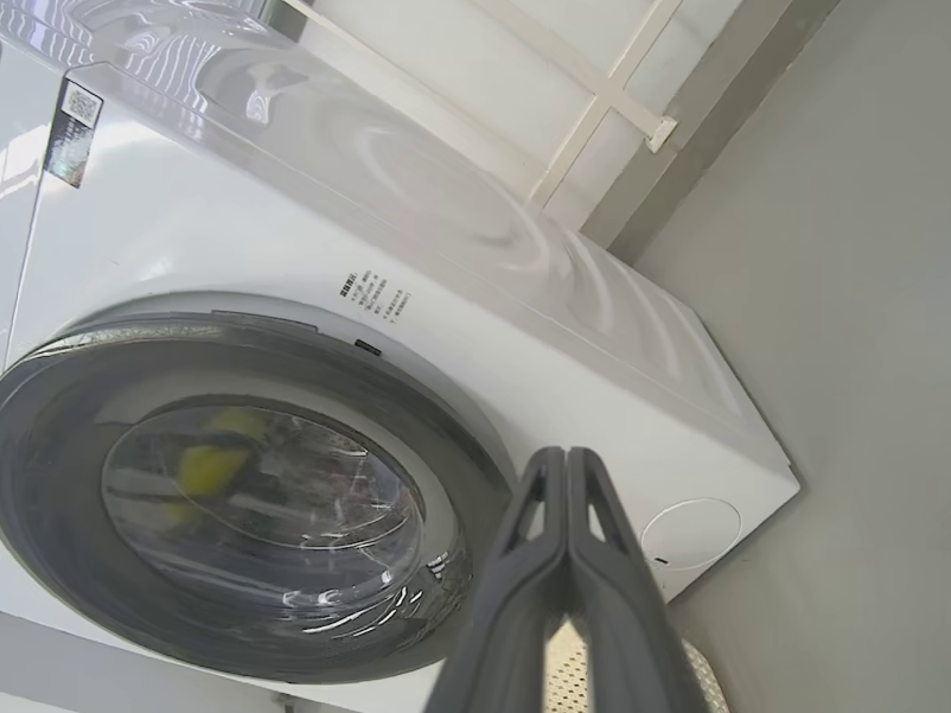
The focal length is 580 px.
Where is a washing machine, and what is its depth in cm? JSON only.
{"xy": [230, 336], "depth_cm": 39.1}
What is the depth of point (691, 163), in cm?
106.2
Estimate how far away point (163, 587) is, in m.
0.58
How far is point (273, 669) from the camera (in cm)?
61.6
